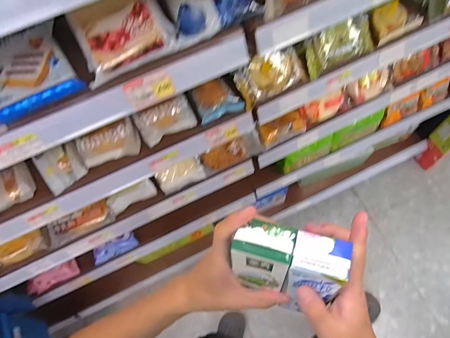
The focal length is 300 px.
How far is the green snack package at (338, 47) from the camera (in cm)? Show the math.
Endpoints: (305, 61), (370, 30)
Actual size ≈ 15.1 cm
Size in pixels = sqrt((370 - 305)^2 + (61 - 30)^2) = 72 px
Distance = focal length * actual size / size in pixels = 300 * 15.1 / 72 = 62.9 cm
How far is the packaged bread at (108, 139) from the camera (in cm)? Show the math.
Endpoints: (80, 157), (138, 133)
Actual size ≈ 12.3 cm
Size in pixels = sqrt((138 - 80)^2 + (157 - 133)^2) = 63 px
Distance = focal length * actual size / size in pixels = 300 * 12.3 / 63 = 58.6 cm
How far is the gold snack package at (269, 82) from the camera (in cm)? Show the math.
Endpoints: (238, 90), (299, 59)
Actual size ≈ 14.3 cm
Size in pixels = sqrt((299 - 238)^2 + (90 - 59)^2) = 68 px
Distance = focal length * actual size / size in pixels = 300 * 14.3 / 68 = 63.1 cm
